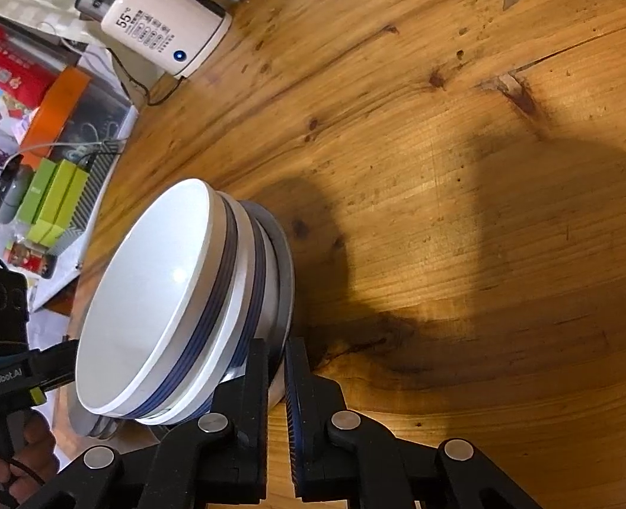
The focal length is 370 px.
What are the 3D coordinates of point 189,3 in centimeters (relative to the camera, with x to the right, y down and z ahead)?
(-17.6, -38.8, 43.9)

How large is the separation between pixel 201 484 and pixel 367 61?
247mm

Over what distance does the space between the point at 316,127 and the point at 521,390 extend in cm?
19.5

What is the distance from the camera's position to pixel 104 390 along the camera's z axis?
0.440 ft

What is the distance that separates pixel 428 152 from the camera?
0.17 m

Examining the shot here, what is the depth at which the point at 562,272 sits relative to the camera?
0.11 meters

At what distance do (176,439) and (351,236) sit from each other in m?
0.13

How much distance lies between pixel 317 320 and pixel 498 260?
0.09m

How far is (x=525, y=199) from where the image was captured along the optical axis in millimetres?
126

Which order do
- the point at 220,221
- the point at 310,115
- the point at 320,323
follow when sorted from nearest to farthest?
the point at 220,221 < the point at 320,323 < the point at 310,115

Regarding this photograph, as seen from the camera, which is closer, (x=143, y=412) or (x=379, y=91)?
(x=143, y=412)

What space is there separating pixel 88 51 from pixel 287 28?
2.209 feet

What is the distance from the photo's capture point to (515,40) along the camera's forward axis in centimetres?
14.7

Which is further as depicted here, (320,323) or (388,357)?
(320,323)

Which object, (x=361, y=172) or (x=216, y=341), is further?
(x=361, y=172)

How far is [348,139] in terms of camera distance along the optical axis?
0.21m

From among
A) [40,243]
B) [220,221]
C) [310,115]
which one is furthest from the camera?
[40,243]

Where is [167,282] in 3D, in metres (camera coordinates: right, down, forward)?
(-0.077, 0.015, 0.182)

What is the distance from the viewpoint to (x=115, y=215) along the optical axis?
49.0 centimetres

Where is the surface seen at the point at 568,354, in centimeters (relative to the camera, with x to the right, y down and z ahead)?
(8.6, 3.2, 9.6)

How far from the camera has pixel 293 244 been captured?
0.20m

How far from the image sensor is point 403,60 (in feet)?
0.66

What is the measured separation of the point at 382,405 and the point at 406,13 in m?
0.25
